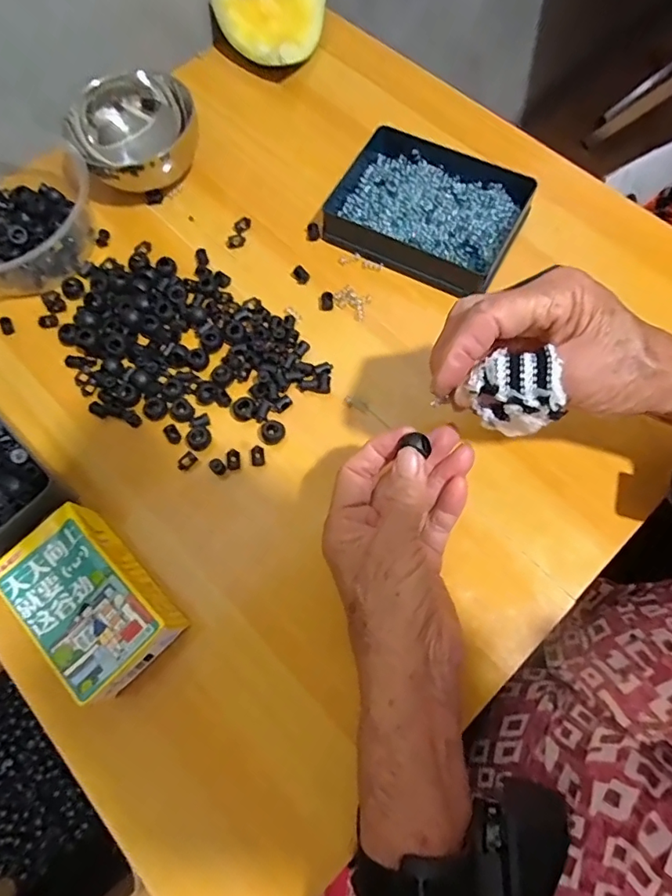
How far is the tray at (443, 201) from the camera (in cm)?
41.8
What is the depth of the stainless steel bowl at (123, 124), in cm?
43.5
